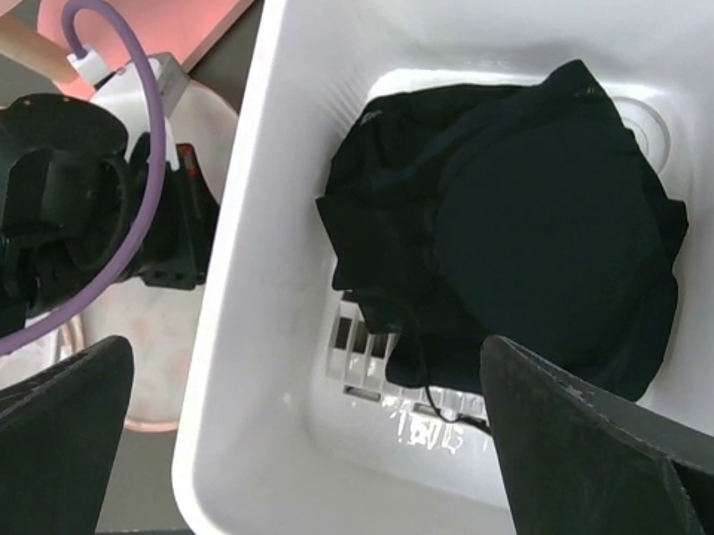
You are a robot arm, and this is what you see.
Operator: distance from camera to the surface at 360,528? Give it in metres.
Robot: Looking through the camera, the surface at 360,528 is about 0.343 metres away.
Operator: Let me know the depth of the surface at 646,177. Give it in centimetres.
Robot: In camera coordinates, the surface at 646,177 has a depth of 35.5 centimetres.
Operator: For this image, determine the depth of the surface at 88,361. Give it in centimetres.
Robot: The surface at 88,361 lies at roughly 11.7 centimetres from the camera.
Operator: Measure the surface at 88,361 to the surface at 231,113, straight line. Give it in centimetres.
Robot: The distance of the surface at 88,361 from the surface at 231,113 is about 41.9 centimetres.
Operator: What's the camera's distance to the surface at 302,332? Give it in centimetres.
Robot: The surface at 302,332 appears at a camera distance of 42.4 centimetres.
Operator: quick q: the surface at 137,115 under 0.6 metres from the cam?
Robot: Yep.
